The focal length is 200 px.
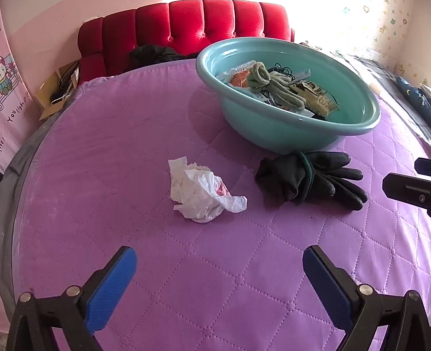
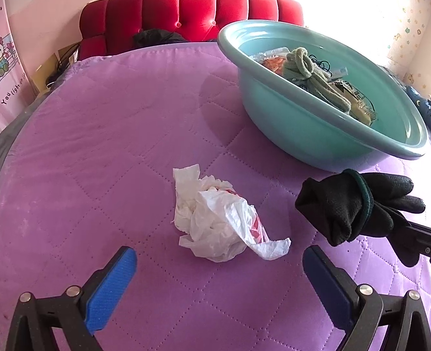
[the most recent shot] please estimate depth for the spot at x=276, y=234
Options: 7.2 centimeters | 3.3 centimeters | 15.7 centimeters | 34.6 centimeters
15.7 centimeters
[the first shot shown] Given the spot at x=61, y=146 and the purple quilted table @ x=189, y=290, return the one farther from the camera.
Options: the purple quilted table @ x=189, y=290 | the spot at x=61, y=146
the spot at x=61, y=146
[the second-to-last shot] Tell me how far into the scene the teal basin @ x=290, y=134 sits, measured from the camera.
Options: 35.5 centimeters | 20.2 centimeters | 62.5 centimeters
20.2 centimeters
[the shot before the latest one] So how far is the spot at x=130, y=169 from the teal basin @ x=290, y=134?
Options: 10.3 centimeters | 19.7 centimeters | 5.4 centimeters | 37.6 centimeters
19.7 centimeters
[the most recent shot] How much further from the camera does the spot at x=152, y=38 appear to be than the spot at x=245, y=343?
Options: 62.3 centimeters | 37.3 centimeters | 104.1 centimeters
62.3 centimeters
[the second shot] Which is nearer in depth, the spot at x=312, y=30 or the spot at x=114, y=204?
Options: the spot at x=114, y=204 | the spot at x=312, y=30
the spot at x=114, y=204
